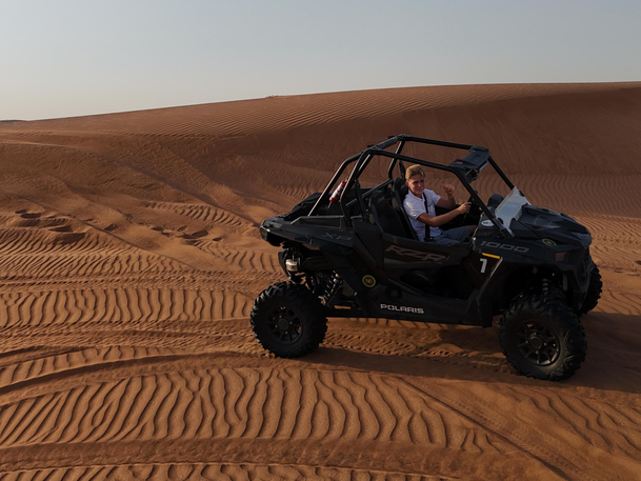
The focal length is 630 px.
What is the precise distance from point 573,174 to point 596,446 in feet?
54.3

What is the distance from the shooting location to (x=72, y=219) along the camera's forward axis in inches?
484

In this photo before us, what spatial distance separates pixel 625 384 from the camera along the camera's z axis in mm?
5671

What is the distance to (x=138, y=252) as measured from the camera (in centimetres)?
1024

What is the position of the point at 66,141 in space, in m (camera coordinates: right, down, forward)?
(-7.66, -2.99, 19.04)

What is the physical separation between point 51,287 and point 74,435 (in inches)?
156

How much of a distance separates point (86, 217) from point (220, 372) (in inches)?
300

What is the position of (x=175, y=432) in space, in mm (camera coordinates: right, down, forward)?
(-1194, 1574, 5189)

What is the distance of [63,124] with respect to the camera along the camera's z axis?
1020 inches

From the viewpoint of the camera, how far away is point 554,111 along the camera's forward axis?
24129 millimetres

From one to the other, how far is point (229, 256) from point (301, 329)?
4067 mm

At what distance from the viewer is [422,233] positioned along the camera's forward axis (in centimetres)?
625

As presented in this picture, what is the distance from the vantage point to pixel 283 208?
1451cm

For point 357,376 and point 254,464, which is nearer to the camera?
point 254,464

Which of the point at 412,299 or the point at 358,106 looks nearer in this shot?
the point at 412,299

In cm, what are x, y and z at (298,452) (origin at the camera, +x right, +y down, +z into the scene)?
(-17, 163, 487)

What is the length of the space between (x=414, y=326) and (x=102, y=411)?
3.42 metres

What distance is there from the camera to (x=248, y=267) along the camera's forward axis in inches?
375

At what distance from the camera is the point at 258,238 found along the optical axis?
452 inches

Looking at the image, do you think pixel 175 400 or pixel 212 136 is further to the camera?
pixel 212 136

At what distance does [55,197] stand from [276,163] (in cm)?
702

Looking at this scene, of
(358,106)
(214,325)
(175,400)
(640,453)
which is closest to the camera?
(640,453)

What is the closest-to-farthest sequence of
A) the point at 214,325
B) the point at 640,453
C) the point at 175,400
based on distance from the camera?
the point at 640,453 → the point at 175,400 → the point at 214,325
